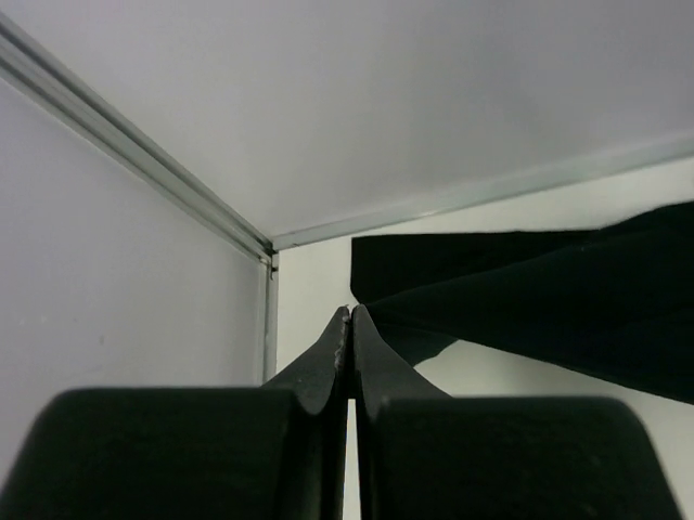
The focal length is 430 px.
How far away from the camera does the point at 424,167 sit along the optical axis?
1.679 ft

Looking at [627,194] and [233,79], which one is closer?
[233,79]

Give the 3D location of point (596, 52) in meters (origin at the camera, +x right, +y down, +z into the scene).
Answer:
(0.217, -0.187, 0.374)

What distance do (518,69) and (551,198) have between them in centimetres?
18.8

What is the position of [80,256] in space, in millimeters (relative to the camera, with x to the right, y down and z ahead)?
(-245, -5, 379)

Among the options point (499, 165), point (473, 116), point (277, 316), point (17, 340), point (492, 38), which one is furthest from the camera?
point (277, 316)

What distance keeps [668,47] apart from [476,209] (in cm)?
24.6

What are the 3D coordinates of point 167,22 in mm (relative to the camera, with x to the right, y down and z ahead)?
(-146, -189, 331)

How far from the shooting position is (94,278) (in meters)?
0.389

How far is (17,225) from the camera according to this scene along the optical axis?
13.01 inches

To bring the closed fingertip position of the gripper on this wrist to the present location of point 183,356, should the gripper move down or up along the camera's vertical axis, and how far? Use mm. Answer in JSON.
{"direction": "down", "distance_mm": 90}

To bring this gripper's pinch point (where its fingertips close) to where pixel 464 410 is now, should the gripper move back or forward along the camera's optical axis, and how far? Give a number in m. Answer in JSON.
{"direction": "back", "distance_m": 0.115}

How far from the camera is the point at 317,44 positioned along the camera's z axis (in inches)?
14.03

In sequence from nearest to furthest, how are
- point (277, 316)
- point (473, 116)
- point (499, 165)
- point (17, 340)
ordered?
point (17, 340) < point (473, 116) < point (499, 165) < point (277, 316)

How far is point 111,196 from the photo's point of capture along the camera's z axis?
42.2 centimetres

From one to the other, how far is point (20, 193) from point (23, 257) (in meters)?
0.052

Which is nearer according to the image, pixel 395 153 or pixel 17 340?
pixel 17 340

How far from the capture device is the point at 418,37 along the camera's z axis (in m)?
0.354

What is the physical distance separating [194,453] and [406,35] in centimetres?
38.3

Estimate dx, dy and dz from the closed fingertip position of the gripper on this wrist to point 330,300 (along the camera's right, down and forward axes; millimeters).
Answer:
(-29, 33, 418)

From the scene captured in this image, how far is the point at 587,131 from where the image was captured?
1.529 feet

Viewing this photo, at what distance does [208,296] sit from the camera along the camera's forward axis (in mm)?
544

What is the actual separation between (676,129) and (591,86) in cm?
14.4

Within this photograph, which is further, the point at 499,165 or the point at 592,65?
the point at 499,165

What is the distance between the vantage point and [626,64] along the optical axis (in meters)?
0.387

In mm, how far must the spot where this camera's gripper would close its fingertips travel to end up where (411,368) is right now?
58

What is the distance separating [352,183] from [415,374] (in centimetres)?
46.1
